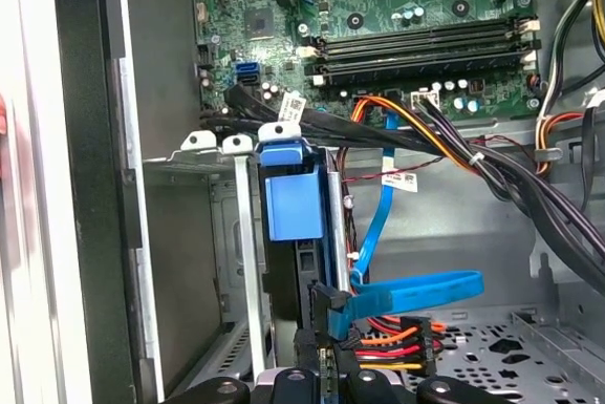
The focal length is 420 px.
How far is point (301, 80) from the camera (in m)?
0.306
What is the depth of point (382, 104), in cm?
26.5
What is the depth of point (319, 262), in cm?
17.3
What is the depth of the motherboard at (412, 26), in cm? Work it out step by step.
Real span ≈ 23.7 cm
Endpoints: (197, 26), (536, 26)
Apparent span = 536 - 197 = 339 px
Depth = focal length · real span / apparent span = 420 · 23.7 / 339 = 29.4 cm
